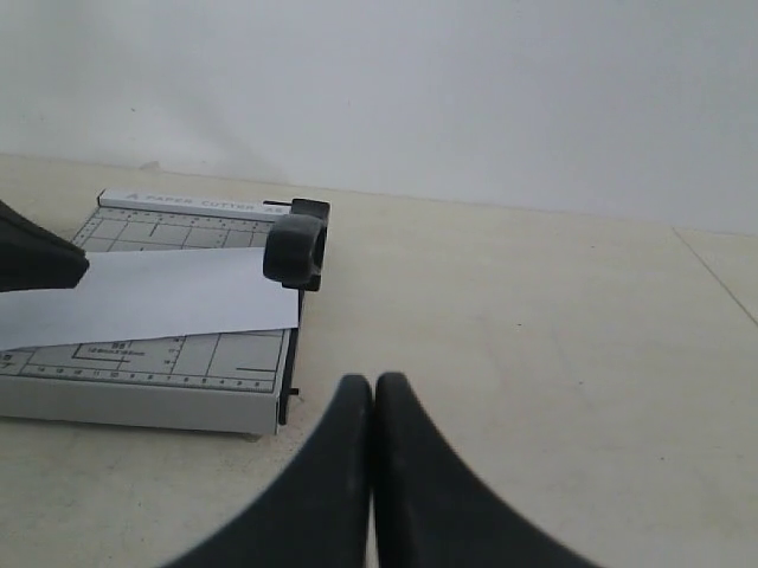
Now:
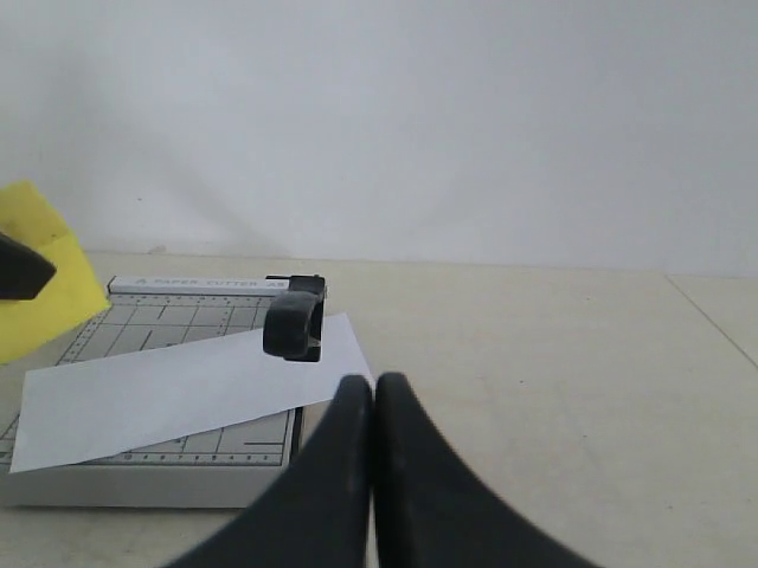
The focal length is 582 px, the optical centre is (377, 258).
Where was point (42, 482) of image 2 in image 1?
[24, 394]
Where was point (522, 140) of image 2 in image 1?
[542, 73]
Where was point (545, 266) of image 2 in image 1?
[551, 210]
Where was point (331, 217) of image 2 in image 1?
[333, 143]
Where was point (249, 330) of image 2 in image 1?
[244, 255]
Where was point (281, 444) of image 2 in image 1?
[273, 371]
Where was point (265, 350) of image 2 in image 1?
[266, 275]
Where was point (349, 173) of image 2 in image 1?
[356, 97]
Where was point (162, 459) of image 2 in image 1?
[150, 379]
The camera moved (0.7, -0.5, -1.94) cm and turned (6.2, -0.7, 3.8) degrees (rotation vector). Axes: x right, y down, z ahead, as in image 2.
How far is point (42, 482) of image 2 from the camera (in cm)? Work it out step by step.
In image 1: (24, 394)
Lens distortion: small
Corrected for the turn = (24, 394) rotated by (-6.2, 0.7, -3.8) degrees = (34, 485)
Disparity in x = 34 - 42 = -8 px, too small to triangulate
Estimated depth ~ 34.1 cm
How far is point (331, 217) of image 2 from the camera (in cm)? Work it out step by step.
In image 1: (333, 143)
Lens distortion: small
Corrected for the turn = (333, 143) rotated by (-6.2, 0.7, -3.8) degrees = (335, 210)
Disparity in y = 210 - 217 = -7 px, too small to triangulate
Estimated depth ~ 64.6 cm
